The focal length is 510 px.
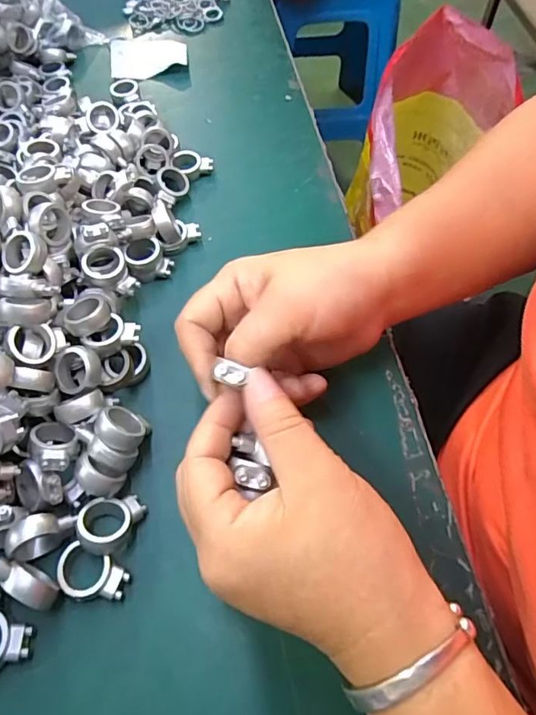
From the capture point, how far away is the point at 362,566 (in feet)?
0.601

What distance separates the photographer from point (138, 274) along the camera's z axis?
1.072ft

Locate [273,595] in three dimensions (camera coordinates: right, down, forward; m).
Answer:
(0.001, 0.080, 0.183)

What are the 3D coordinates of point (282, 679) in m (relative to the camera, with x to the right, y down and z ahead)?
(0.005, 0.136, 0.235)

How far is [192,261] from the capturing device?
0.347 metres

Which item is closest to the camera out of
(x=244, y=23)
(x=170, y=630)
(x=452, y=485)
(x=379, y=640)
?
(x=379, y=640)

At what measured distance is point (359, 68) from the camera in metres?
1.510

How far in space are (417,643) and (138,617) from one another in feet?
0.415

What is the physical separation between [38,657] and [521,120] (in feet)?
1.252

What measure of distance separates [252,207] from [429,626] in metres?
0.282

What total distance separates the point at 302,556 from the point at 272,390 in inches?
2.54

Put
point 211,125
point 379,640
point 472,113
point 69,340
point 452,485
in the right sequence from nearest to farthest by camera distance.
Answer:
point 379,640, point 69,340, point 452,485, point 211,125, point 472,113

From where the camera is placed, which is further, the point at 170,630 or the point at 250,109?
the point at 250,109

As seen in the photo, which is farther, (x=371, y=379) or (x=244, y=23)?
(x=244, y=23)

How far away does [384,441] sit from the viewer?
11.20 inches

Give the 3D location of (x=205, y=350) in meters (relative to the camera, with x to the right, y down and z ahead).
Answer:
(-0.032, -0.004, 0.249)

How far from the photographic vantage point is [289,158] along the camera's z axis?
394 mm

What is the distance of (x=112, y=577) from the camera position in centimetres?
24.4

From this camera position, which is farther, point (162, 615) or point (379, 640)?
point (162, 615)

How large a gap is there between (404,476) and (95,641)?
0.547 ft

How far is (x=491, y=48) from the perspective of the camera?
0.588 meters

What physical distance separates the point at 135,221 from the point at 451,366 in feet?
0.896

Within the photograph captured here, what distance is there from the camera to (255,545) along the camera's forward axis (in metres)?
0.186
